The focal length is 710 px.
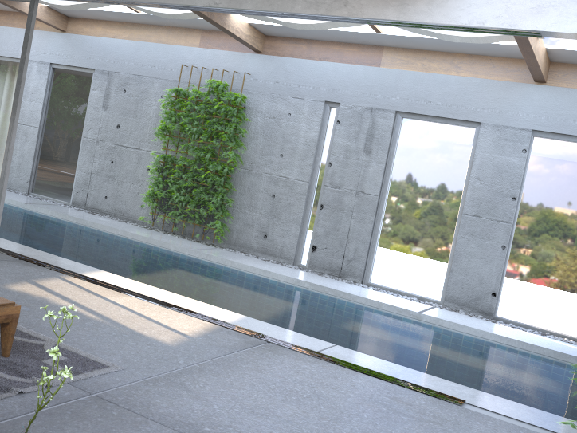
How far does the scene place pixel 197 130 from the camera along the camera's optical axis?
10.9 meters

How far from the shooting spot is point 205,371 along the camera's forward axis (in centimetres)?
481

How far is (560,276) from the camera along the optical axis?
354 inches

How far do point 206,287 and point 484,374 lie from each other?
3138mm

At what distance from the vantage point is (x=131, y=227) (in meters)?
11.3

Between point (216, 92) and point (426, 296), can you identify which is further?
point (216, 92)

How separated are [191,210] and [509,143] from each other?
498 centimetres

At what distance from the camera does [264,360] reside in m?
5.39

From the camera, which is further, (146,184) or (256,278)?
(146,184)

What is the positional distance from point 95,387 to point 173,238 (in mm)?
6863

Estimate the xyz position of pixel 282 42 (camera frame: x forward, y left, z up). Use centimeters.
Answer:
(1081, 9, 267)

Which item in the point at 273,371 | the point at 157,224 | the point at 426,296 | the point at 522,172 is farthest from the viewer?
the point at 157,224

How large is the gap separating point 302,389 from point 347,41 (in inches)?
258

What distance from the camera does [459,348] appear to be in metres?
7.51

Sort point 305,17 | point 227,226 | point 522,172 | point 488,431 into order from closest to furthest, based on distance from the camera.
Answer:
point 488,431 → point 305,17 → point 522,172 → point 227,226

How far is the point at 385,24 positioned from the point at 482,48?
3.95 m

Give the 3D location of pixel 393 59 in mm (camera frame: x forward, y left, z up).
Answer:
(10016, -1482, 2225)

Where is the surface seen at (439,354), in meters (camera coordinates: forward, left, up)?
(7.03, -1.47, -1.35)

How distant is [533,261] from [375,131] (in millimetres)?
2722

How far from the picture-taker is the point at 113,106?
1213 centimetres

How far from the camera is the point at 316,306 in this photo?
323 inches

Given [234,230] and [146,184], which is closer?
[234,230]

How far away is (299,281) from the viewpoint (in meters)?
9.40
